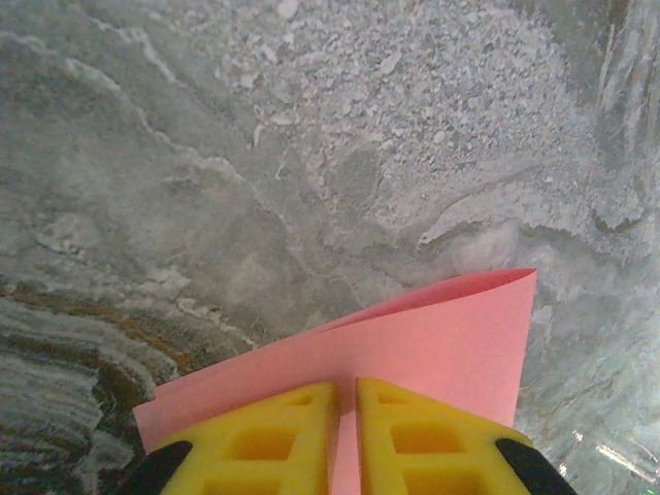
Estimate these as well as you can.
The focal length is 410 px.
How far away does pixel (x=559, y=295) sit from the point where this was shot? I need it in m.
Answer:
0.139
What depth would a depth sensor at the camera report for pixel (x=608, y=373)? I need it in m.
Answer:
0.183
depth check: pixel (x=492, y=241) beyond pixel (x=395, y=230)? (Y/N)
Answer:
Y
